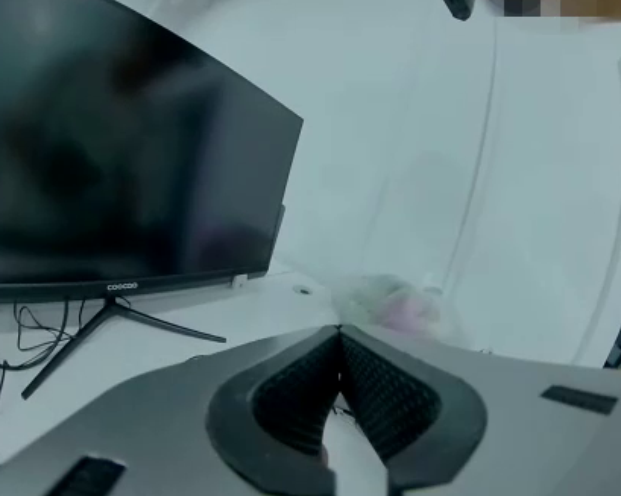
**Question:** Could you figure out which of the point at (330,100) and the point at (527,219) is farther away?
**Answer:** The point at (330,100)

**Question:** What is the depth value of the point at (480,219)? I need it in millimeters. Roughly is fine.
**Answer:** 583 mm

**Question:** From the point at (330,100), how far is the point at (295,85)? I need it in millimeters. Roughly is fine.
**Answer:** 253 mm

